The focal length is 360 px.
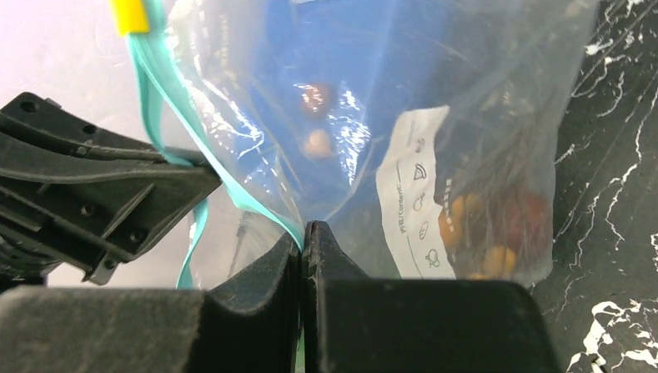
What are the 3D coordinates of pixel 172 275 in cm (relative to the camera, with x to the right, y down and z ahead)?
(-33.9, 19.3, 77.6)

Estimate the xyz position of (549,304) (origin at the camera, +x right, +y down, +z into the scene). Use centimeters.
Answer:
(2.0, 1.1, 3.3)

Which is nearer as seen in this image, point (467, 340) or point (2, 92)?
point (467, 340)

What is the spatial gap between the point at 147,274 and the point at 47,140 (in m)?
0.636

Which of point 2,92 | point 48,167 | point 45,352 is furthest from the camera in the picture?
point 2,92

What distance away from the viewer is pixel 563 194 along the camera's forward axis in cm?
34.0

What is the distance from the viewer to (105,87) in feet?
1.834

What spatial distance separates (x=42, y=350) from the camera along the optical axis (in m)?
0.030

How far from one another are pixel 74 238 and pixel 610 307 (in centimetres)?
40.2

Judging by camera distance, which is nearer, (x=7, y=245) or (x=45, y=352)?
(x=45, y=352)

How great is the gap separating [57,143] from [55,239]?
0.052m

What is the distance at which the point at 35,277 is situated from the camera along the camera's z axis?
0.252 metres

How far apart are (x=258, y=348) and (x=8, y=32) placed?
633 millimetres

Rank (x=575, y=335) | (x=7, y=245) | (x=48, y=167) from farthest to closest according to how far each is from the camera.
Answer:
1. (x=575, y=335)
2. (x=7, y=245)
3. (x=48, y=167)

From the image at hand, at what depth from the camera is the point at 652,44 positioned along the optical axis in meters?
0.300

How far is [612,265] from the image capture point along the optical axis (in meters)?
0.307

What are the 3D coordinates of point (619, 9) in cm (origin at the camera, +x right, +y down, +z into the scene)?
(25.7, -15.7, 31.9)

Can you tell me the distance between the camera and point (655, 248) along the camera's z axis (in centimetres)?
28.7

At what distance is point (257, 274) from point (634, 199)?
1.126 ft

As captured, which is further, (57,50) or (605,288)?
(57,50)

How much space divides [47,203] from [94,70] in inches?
17.99

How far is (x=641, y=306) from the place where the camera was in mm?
290

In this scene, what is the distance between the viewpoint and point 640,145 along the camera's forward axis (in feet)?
0.981
